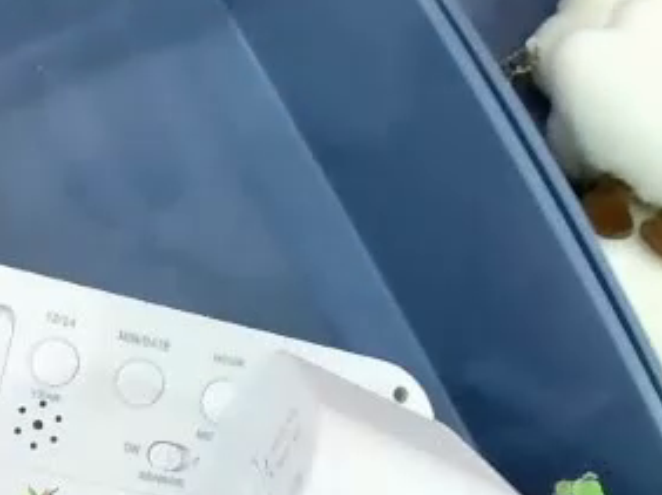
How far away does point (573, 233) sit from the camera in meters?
0.20

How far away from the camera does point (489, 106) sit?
0.676ft

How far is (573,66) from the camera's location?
10.21 inches

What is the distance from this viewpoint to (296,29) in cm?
25.8

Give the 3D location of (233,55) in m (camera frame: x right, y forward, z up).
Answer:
(-0.033, 0.281, 0.065)

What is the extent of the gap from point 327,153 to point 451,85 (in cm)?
7.1

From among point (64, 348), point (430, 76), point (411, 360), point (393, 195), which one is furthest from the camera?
point (411, 360)

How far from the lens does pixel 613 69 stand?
0.831 ft

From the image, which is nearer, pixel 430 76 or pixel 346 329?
pixel 430 76

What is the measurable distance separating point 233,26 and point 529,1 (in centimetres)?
12.8

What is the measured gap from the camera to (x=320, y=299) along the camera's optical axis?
0.897ft

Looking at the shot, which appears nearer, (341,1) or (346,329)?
(341,1)

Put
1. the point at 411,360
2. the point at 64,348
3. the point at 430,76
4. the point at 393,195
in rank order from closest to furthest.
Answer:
the point at 64,348 → the point at 430,76 → the point at 393,195 → the point at 411,360

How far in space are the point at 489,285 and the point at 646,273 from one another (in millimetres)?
63

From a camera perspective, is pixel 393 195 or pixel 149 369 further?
pixel 393 195

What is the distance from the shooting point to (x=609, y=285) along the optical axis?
20.4cm

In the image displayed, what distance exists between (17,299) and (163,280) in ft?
0.22

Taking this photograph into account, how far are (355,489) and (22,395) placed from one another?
10.7cm

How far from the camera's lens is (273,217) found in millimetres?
274

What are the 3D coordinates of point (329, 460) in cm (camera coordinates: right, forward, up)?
(0.0, 11.5, -2.9)

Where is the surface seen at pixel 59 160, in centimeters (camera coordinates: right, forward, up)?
(-8.4, 25.6, 2.8)

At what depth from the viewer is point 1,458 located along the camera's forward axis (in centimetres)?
18.5

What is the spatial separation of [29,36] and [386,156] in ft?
0.40
